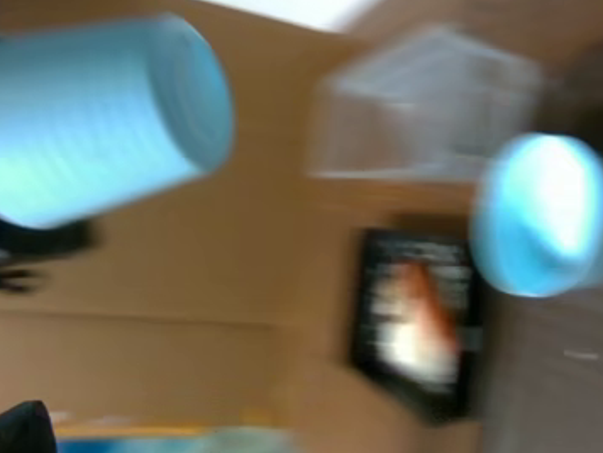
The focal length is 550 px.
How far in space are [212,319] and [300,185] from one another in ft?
1.034

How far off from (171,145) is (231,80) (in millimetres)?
910

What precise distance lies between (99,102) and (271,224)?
35.78 inches

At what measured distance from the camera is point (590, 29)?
1.407ft

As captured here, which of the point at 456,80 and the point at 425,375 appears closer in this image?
the point at 456,80

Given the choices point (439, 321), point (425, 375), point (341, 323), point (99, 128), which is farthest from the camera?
point (341, 323)

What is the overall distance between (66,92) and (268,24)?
0.949 meters

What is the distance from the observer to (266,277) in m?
1.102

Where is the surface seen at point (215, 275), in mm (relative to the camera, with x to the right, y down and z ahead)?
(-162, 96, 1077)

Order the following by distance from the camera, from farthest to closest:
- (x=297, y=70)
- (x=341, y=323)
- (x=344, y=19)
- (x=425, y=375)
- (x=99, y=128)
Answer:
(x=297, y=70)
(x=344, y=19)
(x=341, y=323)
(x=425, y=375)
(x=99, y=128)

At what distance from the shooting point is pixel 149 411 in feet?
3.476

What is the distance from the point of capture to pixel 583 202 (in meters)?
0.405

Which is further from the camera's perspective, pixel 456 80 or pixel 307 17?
pixel 307 17

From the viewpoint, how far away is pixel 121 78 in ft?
0.624

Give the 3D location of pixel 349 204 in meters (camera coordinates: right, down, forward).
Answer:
(0.082, -0.036, 0.903)

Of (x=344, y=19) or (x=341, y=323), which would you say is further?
(x=344, y=19)

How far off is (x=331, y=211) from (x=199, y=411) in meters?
0.475

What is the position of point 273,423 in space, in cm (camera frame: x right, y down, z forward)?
(-5.5, 40.4, 112.2)

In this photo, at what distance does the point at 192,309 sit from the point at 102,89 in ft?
2.994

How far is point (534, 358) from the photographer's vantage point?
1.438 feet

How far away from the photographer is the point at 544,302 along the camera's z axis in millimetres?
436

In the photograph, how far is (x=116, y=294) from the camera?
103.4cm

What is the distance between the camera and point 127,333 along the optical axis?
104.2 centimetres
